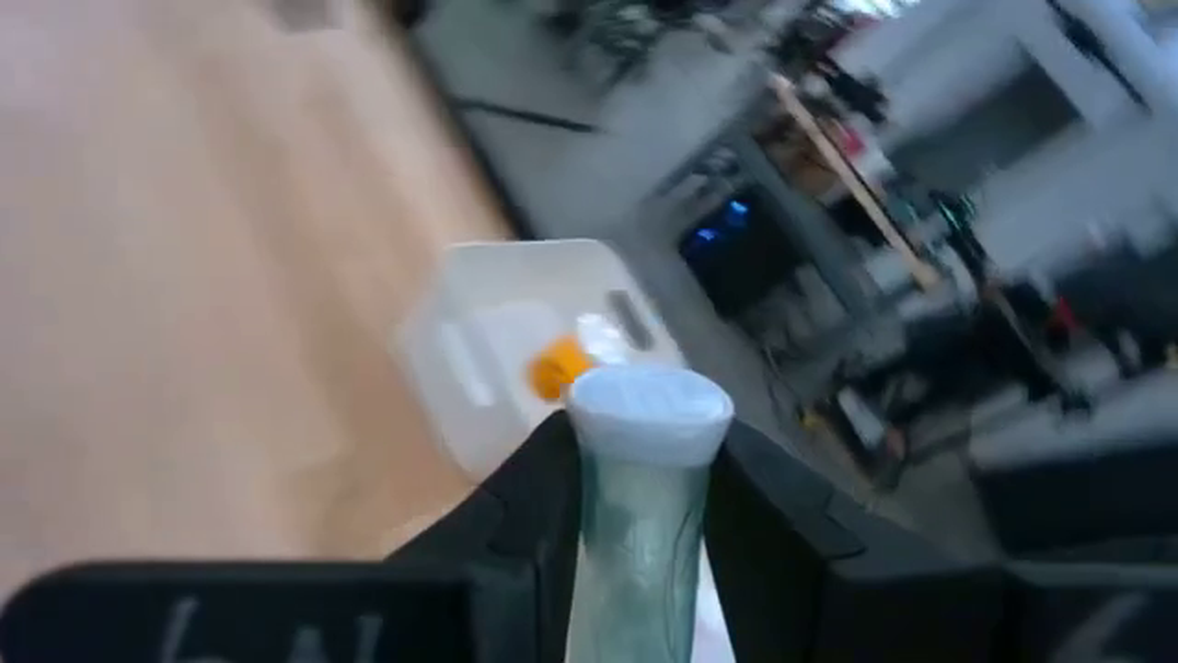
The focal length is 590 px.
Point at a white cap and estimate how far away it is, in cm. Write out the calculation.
Pixel: (648, 409)
Edge pixels: (569, 399), (727, 425)
Span in the image = √((727 − 569)² + (425 − 399)²) = 160 px
Physical span ≈ 2.4 cm
Distance from the camera = focal length × physical span / span in the image = 590 × 2.4 / 160 = 8.8 cm
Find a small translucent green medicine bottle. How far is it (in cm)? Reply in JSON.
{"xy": [637, 535], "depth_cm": 8.9}
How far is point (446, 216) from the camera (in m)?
0.510
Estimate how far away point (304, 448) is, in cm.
31.7
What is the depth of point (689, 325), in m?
2.694
